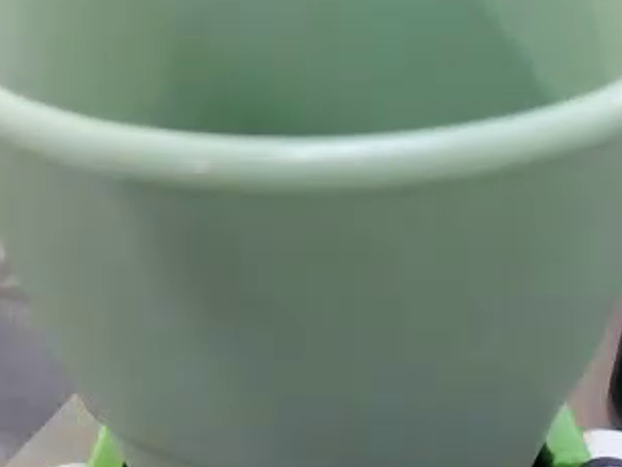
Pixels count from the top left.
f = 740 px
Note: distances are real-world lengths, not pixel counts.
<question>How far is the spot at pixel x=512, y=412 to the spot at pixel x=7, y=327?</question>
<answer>2302 millimeters</answer>
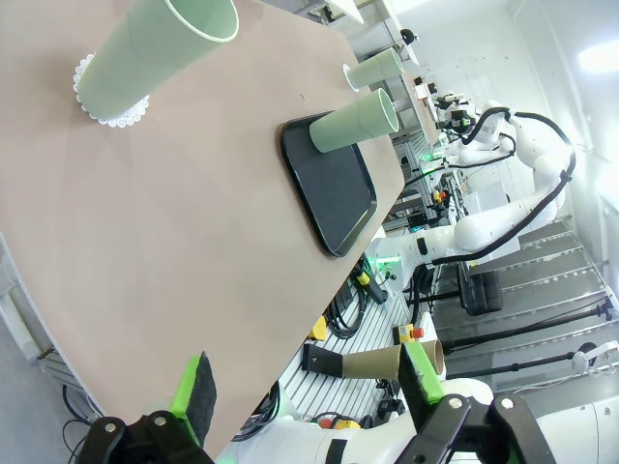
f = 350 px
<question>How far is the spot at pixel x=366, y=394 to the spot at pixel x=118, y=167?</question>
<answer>860 millimeters</answer>
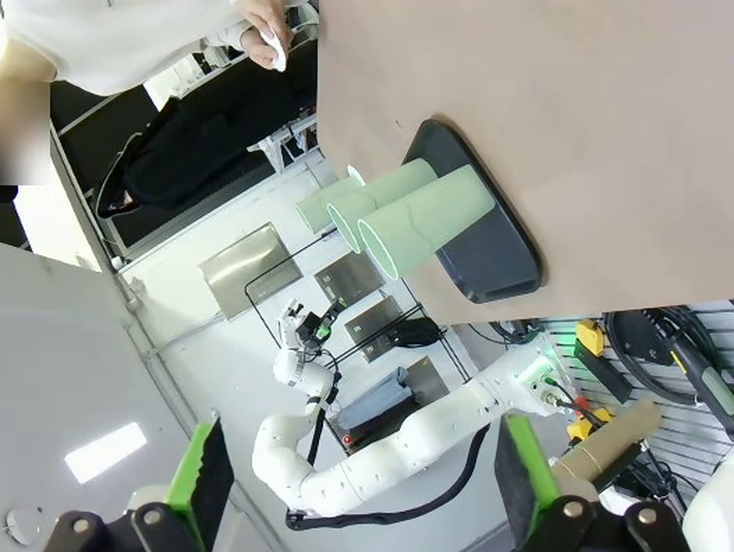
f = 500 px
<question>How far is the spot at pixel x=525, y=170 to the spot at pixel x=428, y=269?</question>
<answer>583 millimeters</answer>
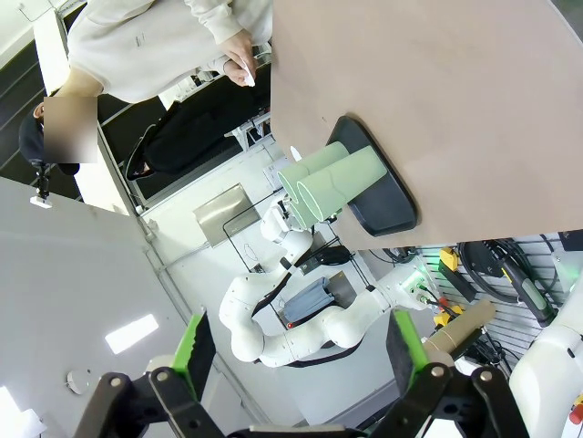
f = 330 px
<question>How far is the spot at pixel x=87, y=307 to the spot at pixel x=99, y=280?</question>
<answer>431 millimeters</answer>
